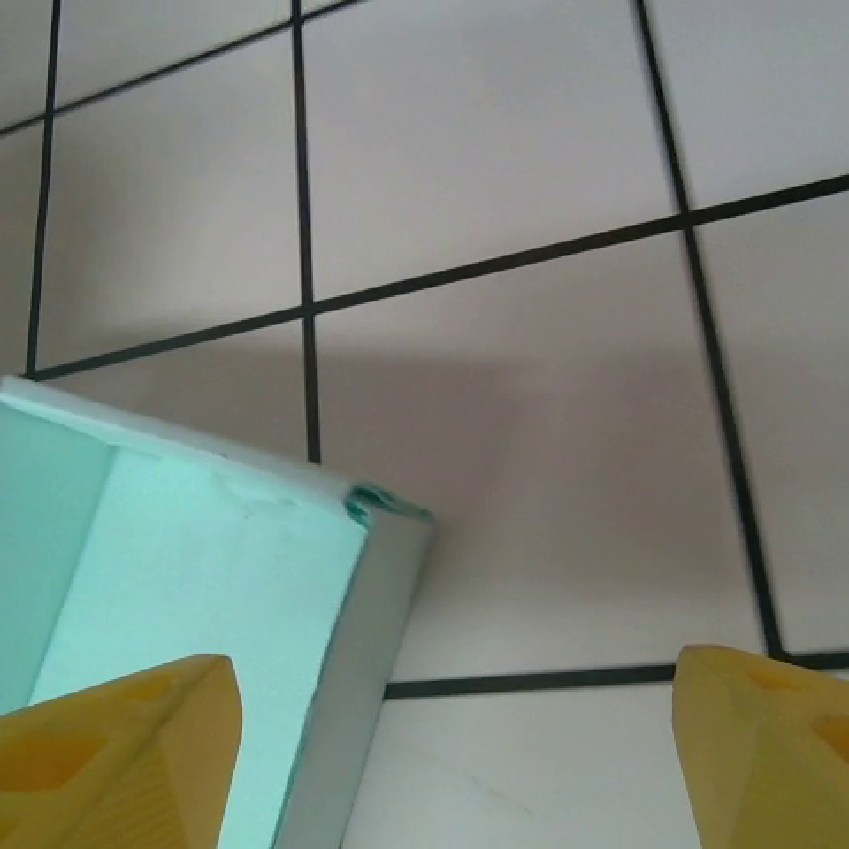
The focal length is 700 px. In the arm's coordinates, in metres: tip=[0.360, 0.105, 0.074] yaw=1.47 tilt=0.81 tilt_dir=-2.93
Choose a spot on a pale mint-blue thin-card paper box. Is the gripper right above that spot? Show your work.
Pale mint-blue thin-card paper box: at (71, 543)
Spot straight below the gripper: (546, 670)
Gap right in the image ≈ -0.130 m
Gap up in the image ≈ 0.034 m
Image right, in the arm's axes = (cos(yaw), sin(yaw)) = (cos(1.47), sin(1.47)) = (0.101, 0.995)
Image up, in the arm's axes = (-sin(yaw), cos(yaw)) = (-0.995, 0.101)
Move = gap right × image right + gap up × image up = -0.130 × (0.101, 0.995) + 0.034 × (-0.995, 0.101) = (-0.047, -0.126) m
Goal = tip + move = (0.360, 0.105) + (-0.047, -0.126) = (0.313, -0.021) m
Distance to move = √((-0.047)² + (-0.126)²) = 0.134 m
Lined up (within 0.02 m)? 0.134 ≥ 0.02, so no
